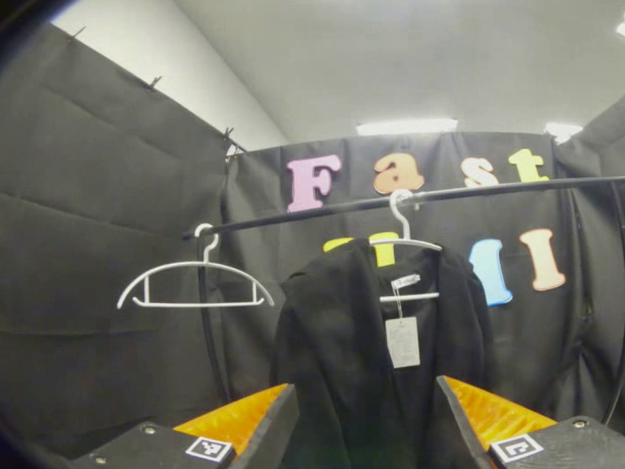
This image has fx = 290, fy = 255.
**the depth at the black jacket at <366, 380>? Answer in meters.**
0.335

**Along the viewing direction, how far away is the black rail at <418, 196>? Answer in meters.**
0.474

**Give the depth of pixel <314, 263> relative to the camera. Answer in meters.**
0.398

